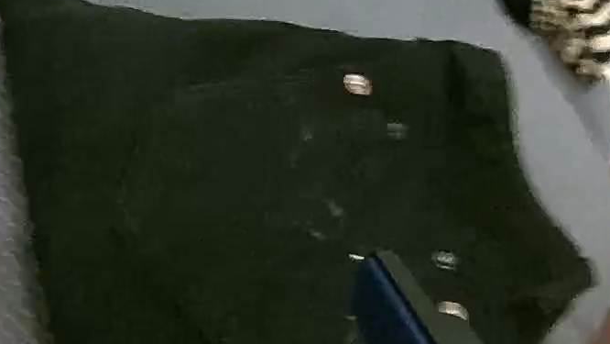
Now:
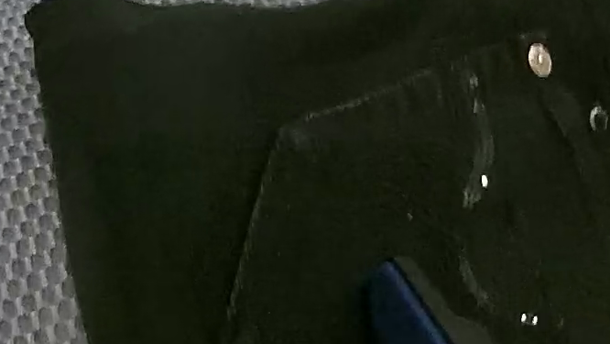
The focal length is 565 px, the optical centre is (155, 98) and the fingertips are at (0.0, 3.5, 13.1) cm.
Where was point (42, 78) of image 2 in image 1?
[7, 50]
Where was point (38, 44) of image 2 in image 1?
[4, 19]
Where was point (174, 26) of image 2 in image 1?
[110, 21]
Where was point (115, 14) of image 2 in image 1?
[68, 3]
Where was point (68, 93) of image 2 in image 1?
[24, 59]
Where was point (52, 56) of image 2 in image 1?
[20, 28]
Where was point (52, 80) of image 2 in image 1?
[16, 52]
